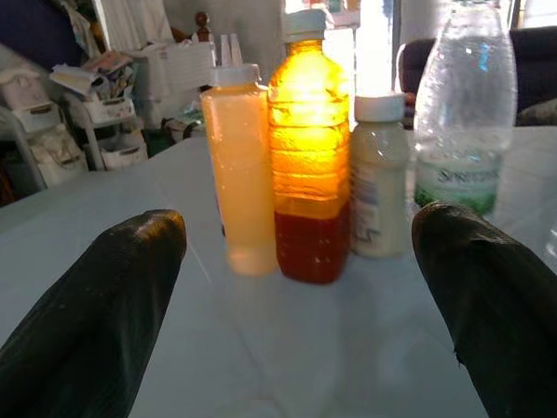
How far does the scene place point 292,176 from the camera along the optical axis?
0.930ft

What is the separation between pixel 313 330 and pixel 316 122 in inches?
5.57

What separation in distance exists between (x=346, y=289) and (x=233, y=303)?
0.087 m

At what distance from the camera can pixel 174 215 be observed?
3.77 inches

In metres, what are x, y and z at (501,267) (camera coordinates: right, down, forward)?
(0.040, 0.010, 0.067)

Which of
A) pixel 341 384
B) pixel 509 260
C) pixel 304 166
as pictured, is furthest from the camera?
pixel 304 166

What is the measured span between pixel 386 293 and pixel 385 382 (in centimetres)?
8.0

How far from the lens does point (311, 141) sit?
0.268 meters

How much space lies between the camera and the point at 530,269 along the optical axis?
0.216 ft

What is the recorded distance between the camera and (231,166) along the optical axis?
0.957ft

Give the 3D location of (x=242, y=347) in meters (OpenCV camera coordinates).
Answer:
(-0.023, 0.089, 0.243)

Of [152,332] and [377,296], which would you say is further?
[377,296]

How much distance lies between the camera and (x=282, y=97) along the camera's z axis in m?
0.264

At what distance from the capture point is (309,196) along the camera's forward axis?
0.930 ft

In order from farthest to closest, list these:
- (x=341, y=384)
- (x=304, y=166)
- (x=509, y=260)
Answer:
(x=304, y=166) → (x=341, y=384) → (x=509, y=260)

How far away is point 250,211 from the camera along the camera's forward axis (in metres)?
0.306

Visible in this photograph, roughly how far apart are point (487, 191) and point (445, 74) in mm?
88

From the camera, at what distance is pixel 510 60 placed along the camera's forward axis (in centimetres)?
23.9

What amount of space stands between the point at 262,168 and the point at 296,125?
46mm

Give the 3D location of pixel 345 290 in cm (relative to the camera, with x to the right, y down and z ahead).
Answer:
(5.1, 6.2, 28.8)

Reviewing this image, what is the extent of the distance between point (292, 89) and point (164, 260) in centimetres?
20.4

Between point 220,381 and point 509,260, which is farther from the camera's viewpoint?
point 220,381

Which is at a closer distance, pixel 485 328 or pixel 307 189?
pixel 485 328
